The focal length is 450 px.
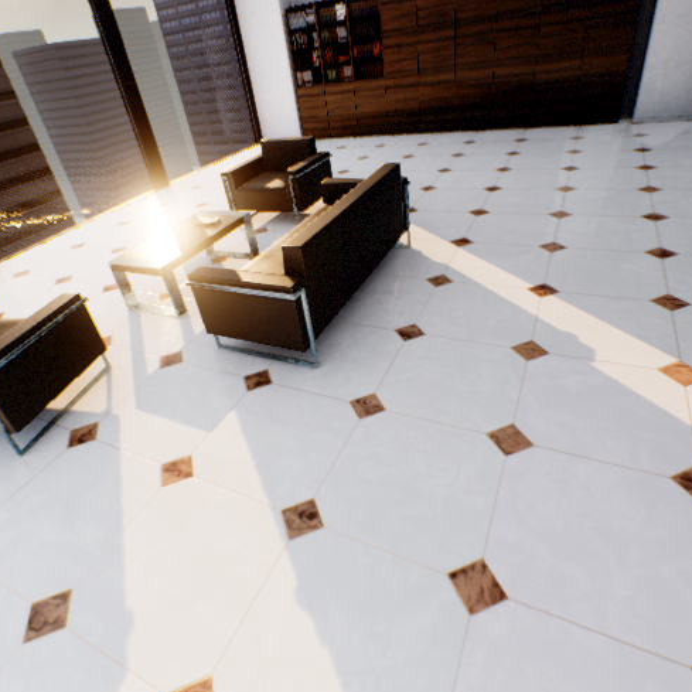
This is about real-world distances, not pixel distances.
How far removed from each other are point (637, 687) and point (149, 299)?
3.95 metres

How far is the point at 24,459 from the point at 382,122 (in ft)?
25.6

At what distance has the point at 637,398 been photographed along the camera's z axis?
7.82 feet

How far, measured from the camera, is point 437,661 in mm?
1549

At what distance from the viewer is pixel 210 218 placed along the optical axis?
13.4 ft

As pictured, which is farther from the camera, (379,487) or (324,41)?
(324,41)

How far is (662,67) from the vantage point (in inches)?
246

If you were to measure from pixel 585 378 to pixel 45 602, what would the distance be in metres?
2.76

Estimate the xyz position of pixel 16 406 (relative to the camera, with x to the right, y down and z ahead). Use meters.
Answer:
(-1.81, 0.33, 2.42)

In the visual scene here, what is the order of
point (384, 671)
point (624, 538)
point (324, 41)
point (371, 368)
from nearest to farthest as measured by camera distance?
1. point (384, 671)
2. point (624, 538)
3. point (371, 368)
4. point (324, 41)

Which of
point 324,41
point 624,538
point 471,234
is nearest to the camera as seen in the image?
point 624,538

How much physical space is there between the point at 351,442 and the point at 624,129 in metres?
6.80

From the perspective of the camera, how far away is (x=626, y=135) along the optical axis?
20.7ft

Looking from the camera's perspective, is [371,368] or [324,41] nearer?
[371,368]

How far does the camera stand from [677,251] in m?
3.54

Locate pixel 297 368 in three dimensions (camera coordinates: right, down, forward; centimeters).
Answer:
(-32, 14, 291)

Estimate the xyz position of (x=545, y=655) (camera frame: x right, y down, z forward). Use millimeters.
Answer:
(639, 995, 1533)

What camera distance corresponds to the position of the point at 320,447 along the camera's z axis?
2348mm

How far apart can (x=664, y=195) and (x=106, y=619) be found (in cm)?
541

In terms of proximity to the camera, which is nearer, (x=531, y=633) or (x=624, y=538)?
(x=531, y=633)

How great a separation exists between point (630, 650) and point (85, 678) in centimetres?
184

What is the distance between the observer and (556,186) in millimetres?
5023

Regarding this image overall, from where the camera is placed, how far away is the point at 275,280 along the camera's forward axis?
2582mm
